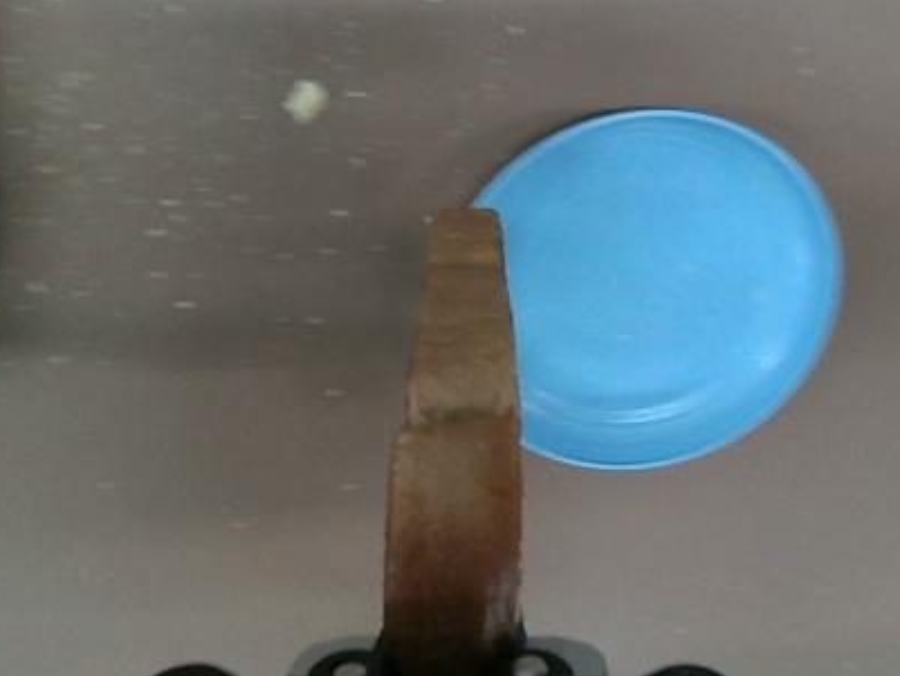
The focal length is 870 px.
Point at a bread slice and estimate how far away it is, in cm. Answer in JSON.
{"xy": [458, 466], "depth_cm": 11.6}
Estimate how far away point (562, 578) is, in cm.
53.3
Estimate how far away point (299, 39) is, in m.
0.39
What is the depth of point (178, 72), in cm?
38.8
